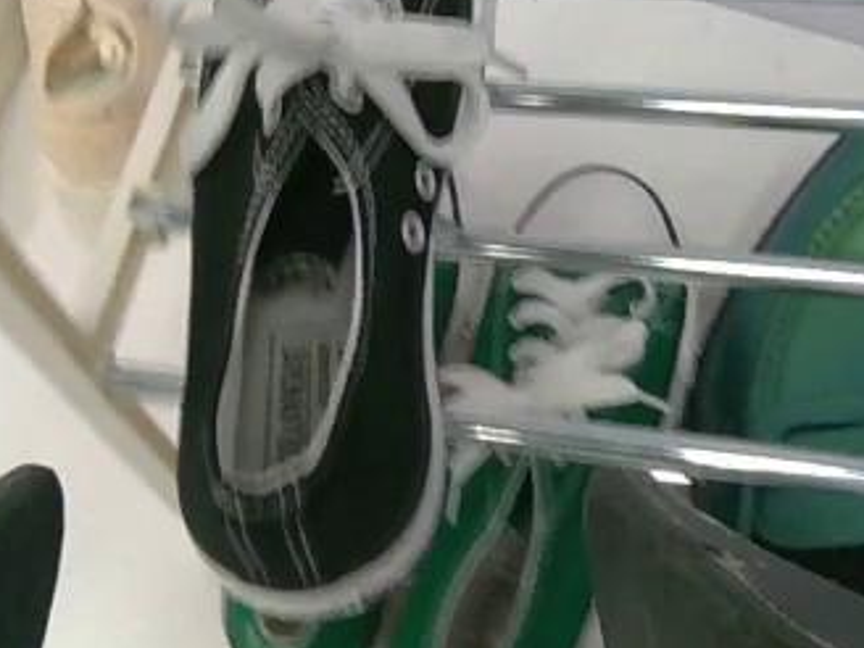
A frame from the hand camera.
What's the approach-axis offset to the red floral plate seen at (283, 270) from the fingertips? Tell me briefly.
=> I don't see the red floral plate anywhere in the frame.
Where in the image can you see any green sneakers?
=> (493, 551)
